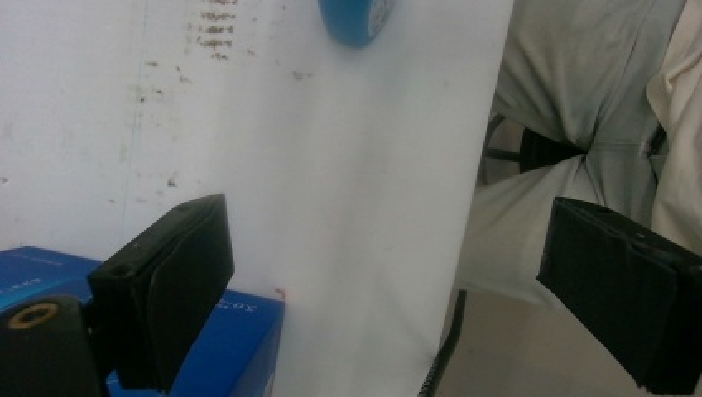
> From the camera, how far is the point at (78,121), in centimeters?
It's about 31.4 cm away.
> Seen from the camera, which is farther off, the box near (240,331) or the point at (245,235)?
The point at (245,235) lies farther out.
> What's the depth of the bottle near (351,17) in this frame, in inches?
That's 9.2 in.
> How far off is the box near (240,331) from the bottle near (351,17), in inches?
Around 9.1 in, point to point.
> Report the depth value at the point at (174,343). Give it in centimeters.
That's 7.1 cm.
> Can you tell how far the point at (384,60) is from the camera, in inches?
Roughly 11.7 in.
